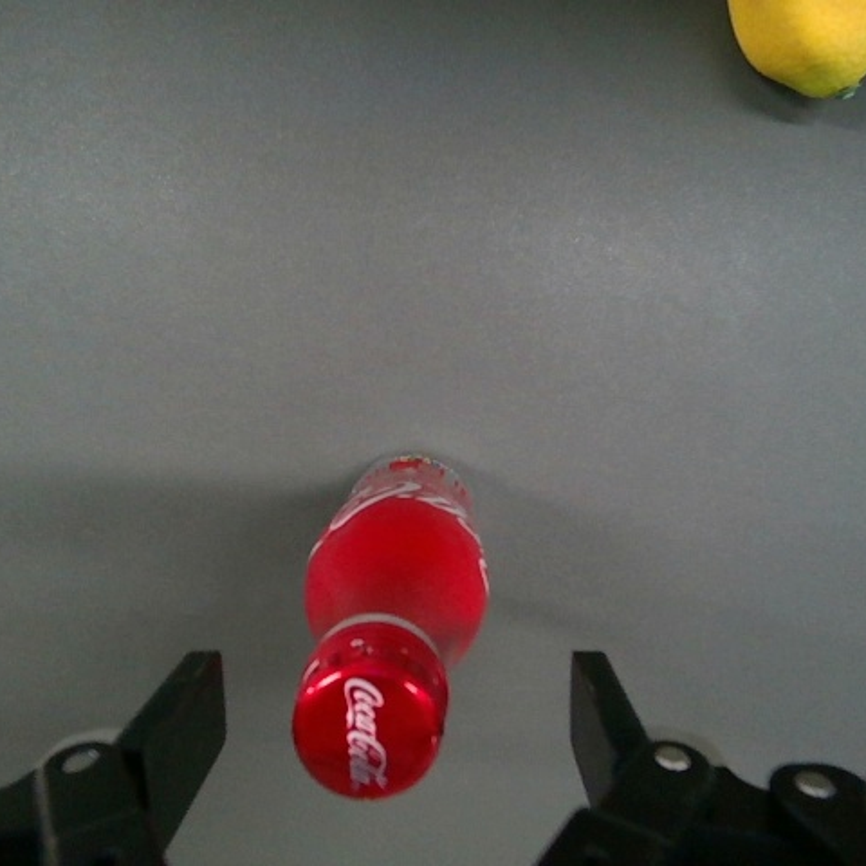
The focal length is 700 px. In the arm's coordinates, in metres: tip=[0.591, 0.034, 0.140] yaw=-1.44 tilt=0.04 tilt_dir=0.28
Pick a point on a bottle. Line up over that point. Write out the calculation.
Bottle: at (397, 572)
Going straight down, the gripper lands at: (388, 672)
Offset right in the picture ~ 0.001 m
Offset up in the picture ~ 0.018 m
Picture right, in the arm's axes = (cos(yaw), sin(yaw)) = (cos(-1.44), sin(-1.44)) = (0.130, -0.991)
Picture up, in the arm's axes = (-sin(yaw), cos(yaw)) = (0.991, 0.130)
Move = offset right * picture right + offset up * picture up = 0.001 * (0.130, -0.991) + 0.018 * (0.991, 0.130) = (0.018, 0.001) m
Goal = tip + move = (0.591, 0.034) + (0.018, 0.001) = (0.609, 0.035) m
Distance to move = sqrt(0.018**2 + 0.001**2) = 0.018 m
Lined up to begin with (within 0.02 m)? 0.018 < 0.02, so yes
